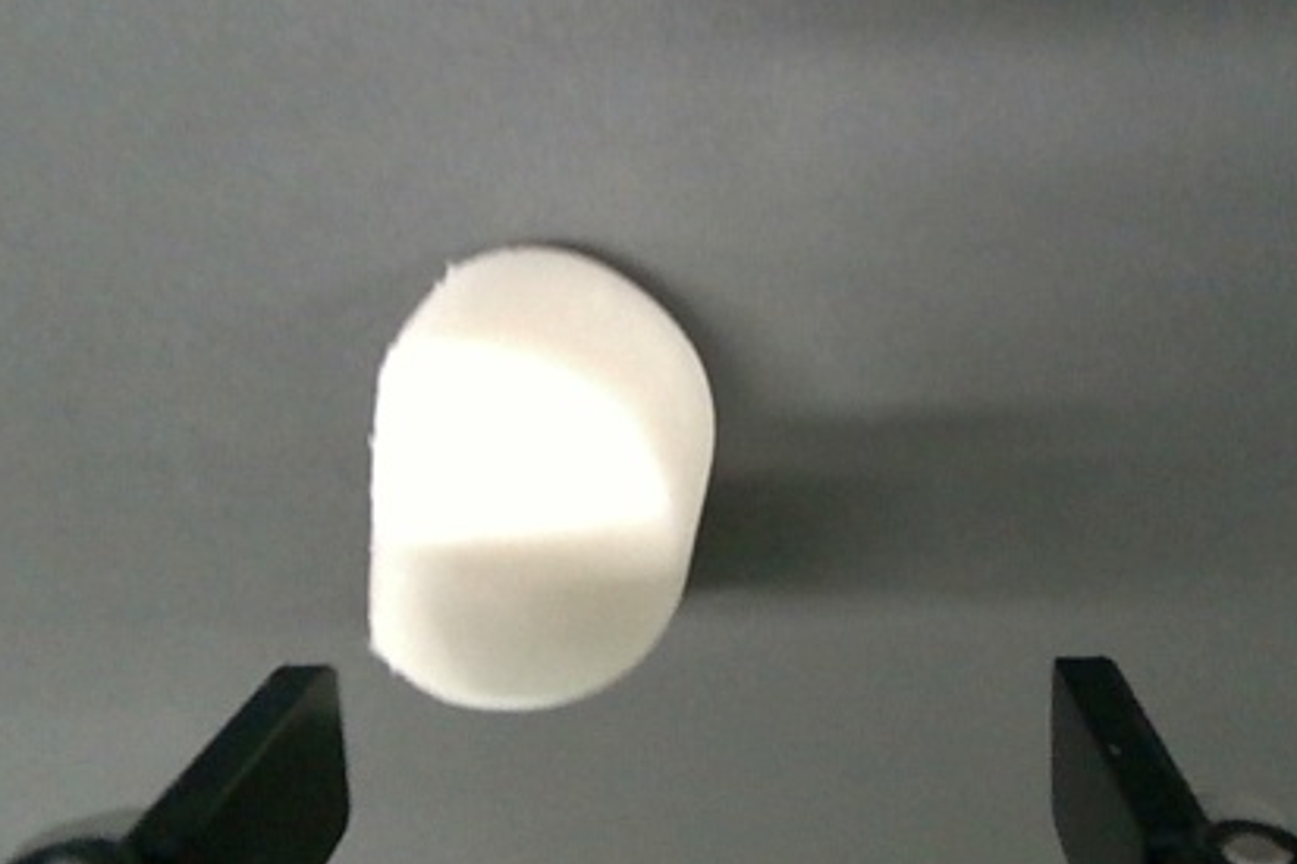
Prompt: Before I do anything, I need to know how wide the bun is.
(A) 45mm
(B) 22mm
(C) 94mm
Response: (A)

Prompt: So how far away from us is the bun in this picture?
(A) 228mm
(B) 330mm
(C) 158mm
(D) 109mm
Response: (C)

